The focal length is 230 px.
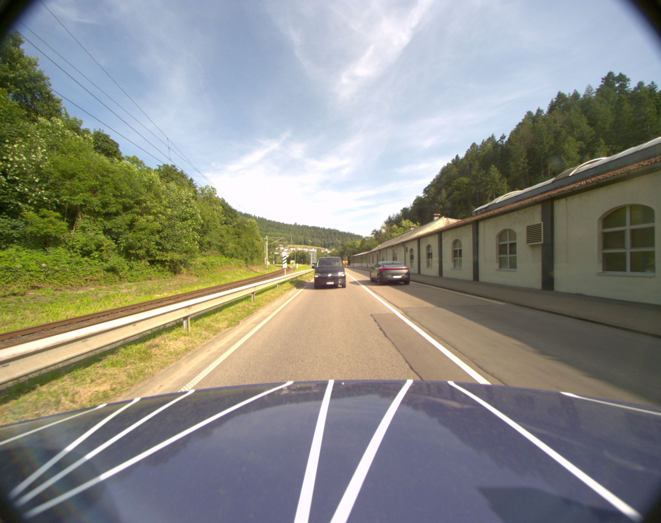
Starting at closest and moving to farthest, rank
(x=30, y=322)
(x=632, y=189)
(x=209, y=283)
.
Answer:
(x=632, y=189) < (x=30, y=322) < (x=209, y=283)

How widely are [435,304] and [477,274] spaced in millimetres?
7623

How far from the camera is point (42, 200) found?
15449 mm

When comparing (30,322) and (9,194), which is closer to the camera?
(30,322)

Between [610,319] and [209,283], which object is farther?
[209,283]

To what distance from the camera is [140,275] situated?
19.7 m

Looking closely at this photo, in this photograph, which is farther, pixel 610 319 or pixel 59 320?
pixel 59 320

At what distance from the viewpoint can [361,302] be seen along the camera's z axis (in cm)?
970

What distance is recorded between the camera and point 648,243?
6808mm

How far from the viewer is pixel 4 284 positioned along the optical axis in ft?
36.6

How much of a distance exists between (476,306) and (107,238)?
2477 centimetres

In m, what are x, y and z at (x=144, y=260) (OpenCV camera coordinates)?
(-16.65, -0.29, 20.69)

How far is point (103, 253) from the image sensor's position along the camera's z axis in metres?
16.4

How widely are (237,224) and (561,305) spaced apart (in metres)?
66.4

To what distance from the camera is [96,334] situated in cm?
589

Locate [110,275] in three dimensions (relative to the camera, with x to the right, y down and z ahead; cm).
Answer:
(-1600, 81, 1679)

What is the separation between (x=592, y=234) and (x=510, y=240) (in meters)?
4.00

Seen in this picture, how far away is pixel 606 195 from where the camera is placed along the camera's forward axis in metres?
7.72

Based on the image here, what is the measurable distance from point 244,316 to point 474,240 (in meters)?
14.3

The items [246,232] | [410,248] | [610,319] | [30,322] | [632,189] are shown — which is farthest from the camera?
[246,232]

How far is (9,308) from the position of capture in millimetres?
9925

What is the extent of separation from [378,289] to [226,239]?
167 feet

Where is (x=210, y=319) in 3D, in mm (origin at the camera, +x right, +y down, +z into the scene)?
(-3451, 1567, 6618)
